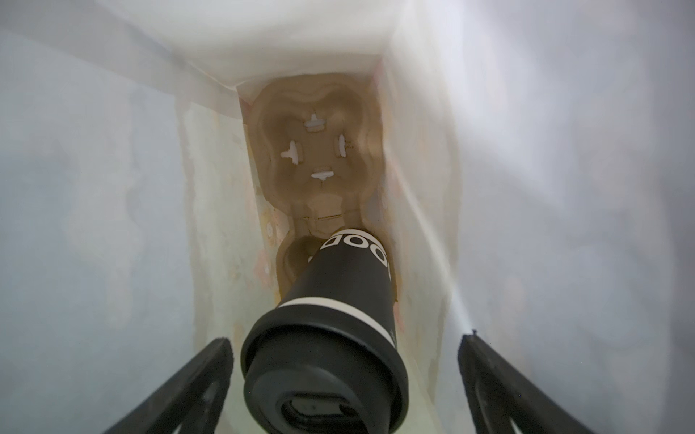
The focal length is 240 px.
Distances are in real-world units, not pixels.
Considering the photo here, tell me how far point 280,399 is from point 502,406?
8.8 centimetres

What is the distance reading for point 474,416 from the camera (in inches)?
3.38

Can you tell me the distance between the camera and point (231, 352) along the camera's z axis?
98 mm

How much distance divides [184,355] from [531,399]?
132mm

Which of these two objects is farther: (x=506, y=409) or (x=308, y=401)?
(x=308, y=401)

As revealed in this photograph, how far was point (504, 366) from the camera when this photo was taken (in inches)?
2.89

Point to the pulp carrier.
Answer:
(315, 150)

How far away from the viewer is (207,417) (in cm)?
8.1

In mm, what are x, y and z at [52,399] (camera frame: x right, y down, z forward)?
(-78, 48, 65)

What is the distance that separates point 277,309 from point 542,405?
0.329 feet

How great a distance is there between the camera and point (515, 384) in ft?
0.220

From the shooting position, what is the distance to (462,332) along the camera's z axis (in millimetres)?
120

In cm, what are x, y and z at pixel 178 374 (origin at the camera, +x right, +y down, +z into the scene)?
(-5.0, 4.6, 7.3)

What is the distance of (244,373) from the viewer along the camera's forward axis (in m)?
0.118

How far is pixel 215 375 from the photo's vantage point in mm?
84

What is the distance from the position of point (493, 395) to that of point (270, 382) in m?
0.086
